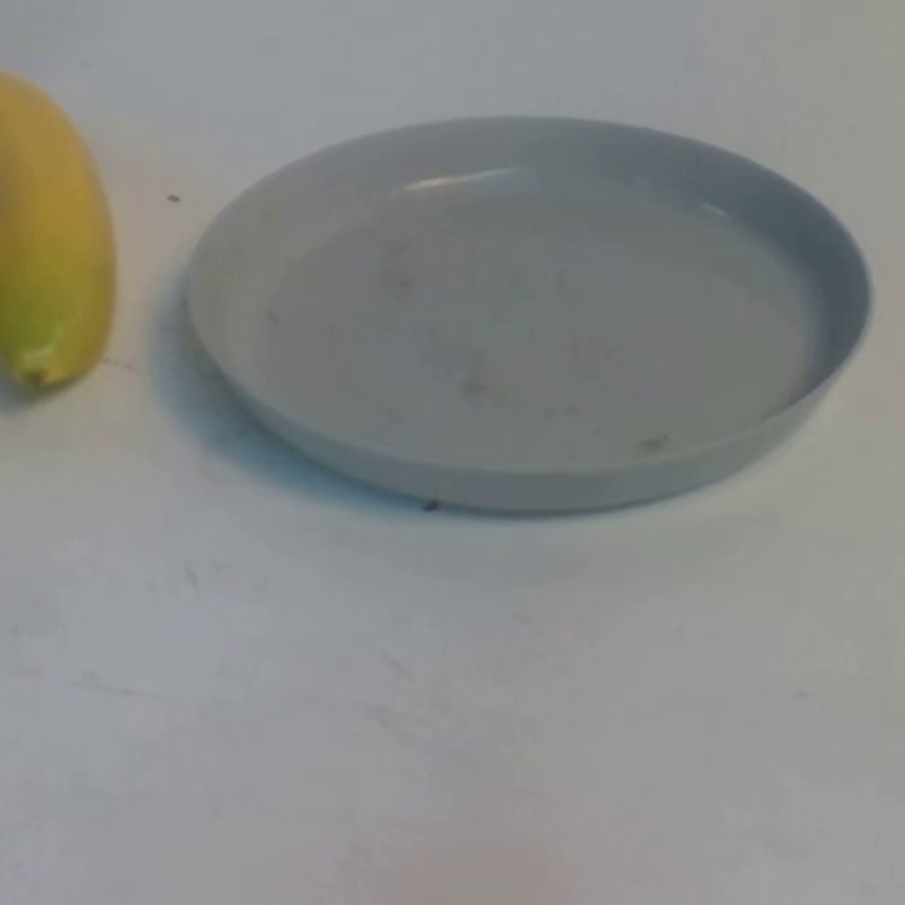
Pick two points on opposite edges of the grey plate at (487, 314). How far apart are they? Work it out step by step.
Real size ≈ 18.8 cm
Edge pixels: (191, 315), (865, 315)
Apparent size = 865 - 191 = 674 px
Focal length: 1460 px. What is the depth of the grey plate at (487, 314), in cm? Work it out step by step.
Depth = focal length * real size / apparent size = 1460 * 18.8 / 674 = 40.7 cm
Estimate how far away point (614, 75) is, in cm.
57.3
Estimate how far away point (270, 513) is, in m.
0.36
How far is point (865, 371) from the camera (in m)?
0.42
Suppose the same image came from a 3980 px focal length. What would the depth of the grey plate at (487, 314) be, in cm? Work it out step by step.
Depth = focal length * real size / apparent size = 3980 * 18.8 / 674 = 111.0 cm
